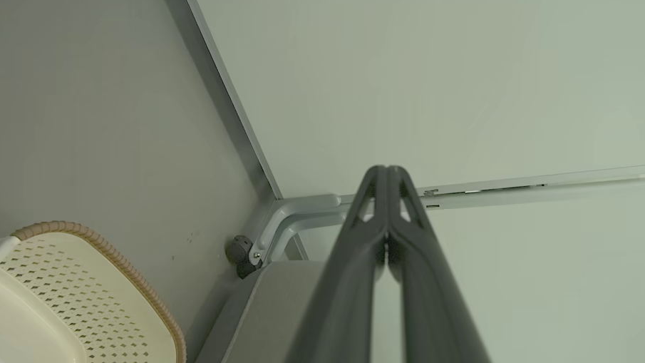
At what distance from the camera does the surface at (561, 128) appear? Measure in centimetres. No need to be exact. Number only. 74
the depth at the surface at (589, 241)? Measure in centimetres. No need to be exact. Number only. 89
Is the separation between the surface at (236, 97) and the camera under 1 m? Yep.
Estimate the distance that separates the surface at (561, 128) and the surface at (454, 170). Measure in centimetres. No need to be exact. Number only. 27
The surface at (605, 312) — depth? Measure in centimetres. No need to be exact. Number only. 104
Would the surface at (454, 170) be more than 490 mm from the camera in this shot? Yep.
